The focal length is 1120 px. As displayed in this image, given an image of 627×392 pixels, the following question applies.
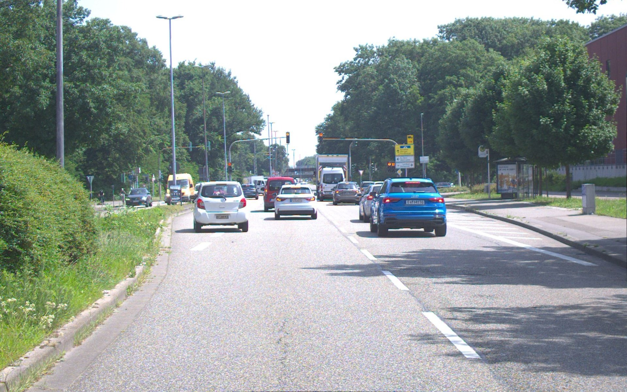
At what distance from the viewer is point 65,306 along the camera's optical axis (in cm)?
996

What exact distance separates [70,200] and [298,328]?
14.8ft

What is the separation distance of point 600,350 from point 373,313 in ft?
10.6

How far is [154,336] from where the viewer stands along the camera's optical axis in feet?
35.3

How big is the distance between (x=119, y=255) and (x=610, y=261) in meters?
9.59

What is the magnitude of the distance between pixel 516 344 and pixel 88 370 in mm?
3949

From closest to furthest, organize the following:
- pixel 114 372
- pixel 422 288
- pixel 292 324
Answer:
1. pixel 114 372
2. pixel 292 324
3. pixel 422 288

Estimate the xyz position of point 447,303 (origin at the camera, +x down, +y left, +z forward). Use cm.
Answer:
(137, -168, 1383)

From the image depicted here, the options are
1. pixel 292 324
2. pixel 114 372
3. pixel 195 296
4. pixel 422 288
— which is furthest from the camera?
pixel 422 288

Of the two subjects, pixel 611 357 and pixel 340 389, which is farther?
pixel 611 357

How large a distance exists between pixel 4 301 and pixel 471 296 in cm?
712

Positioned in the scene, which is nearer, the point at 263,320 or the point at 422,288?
the point at 263,320

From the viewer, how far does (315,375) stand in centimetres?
868

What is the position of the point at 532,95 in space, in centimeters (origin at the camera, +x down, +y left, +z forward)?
(-468, -1085, 5489)

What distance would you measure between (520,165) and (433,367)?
199 ft

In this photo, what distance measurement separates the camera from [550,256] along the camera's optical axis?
886 inches

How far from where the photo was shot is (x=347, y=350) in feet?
32.2

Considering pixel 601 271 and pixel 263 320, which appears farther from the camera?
pixel 601 271

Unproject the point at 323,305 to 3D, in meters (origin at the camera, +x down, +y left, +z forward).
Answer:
(1.37, -0.15, 13.59)

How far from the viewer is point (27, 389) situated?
7.68 meters

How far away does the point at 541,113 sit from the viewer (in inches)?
2118

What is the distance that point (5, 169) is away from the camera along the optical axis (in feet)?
37.4

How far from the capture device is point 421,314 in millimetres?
12715
